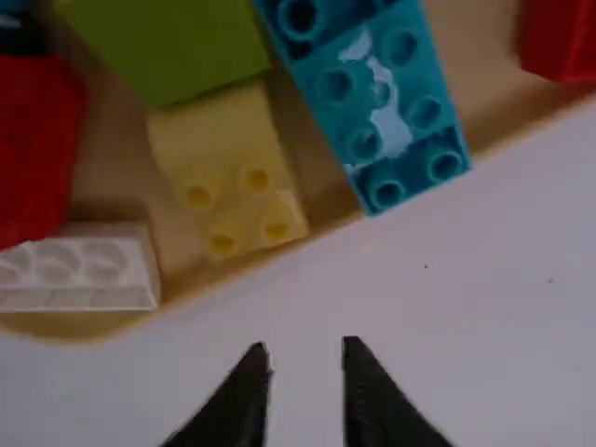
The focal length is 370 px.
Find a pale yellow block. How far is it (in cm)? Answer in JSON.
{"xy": [229, 177], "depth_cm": 9.8}
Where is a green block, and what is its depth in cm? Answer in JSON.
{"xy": [168, 47], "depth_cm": 7.6}
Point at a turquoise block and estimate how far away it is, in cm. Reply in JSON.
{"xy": [372, 101], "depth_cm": 8.8}
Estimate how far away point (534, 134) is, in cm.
11.9
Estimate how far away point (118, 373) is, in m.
0.174
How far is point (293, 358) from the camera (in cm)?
17.6
